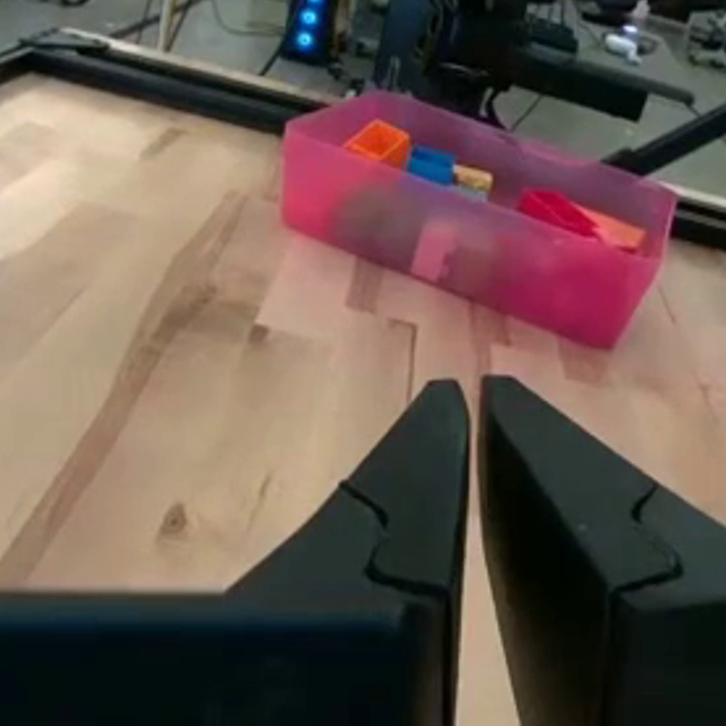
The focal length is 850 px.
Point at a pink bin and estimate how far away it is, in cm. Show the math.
Position in the image: (538, 271)
Opposite edges: (283, 145), (654, 275)
Size in pixels = sqrt((654 - 283)**2 + (275 - 145)**2) = 393 px
Real size ~ 24.5 cm
Depth = focal length * real size / size in pixels = 850 * 24.5 / 393 = 53.0 cm
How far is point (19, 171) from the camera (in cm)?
54.6
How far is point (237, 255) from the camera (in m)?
0.519
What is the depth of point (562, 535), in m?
0.070
